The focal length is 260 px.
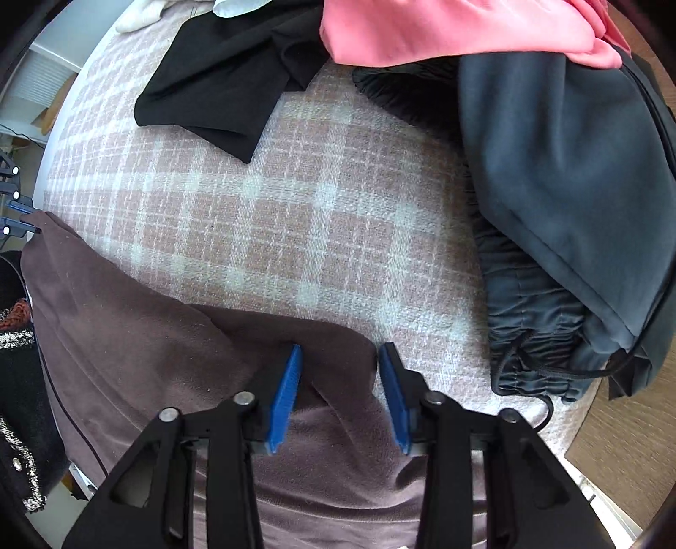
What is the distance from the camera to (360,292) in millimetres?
136

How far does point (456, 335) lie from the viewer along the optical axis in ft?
0.438

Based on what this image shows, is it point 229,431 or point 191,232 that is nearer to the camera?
point 229,431

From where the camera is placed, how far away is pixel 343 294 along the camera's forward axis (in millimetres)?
137

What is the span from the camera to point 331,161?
0.131 m

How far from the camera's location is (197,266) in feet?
0.473

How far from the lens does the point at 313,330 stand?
13.8 centimetres

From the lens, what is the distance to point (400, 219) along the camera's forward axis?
130mm

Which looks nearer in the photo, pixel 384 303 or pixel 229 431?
pixel 229 431

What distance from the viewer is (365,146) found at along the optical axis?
5.03 inches

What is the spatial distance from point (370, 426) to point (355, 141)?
0.145m

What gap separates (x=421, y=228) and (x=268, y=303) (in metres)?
0.092

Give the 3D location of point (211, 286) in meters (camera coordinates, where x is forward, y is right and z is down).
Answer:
(0.145, -0.076, 0.003)

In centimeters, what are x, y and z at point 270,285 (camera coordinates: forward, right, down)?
(14.1, -3.7, 0.2)

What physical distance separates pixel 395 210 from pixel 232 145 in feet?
0.340

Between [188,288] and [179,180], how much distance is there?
73 mm

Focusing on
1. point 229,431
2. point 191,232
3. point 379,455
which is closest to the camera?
point 229,431
